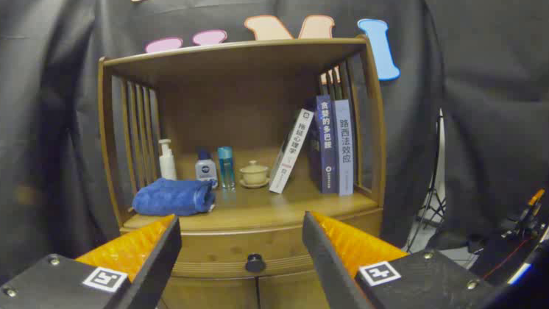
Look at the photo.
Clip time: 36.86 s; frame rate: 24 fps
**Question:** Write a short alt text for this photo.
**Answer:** A wooden cabinet holding a blue cloth, bottles, a lidded pot and some books, seen between two orange gripper fingers.

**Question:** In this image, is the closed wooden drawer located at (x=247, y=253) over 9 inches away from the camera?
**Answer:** yes

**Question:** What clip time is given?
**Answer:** The clip time given is 36.86 s.

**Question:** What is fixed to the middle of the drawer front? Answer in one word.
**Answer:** Knob

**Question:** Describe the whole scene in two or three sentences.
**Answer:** A wooden cabinet with an open shelf stands in front of dark curtains, with colourful letter-like cutouts above it. On the shelf are a folded blue cloth, a few bottles, a small lidded pot and some books, one of them leaning. Two gripper fingers with orange pads and black-and-white square markers reach in from the bottom of the view.

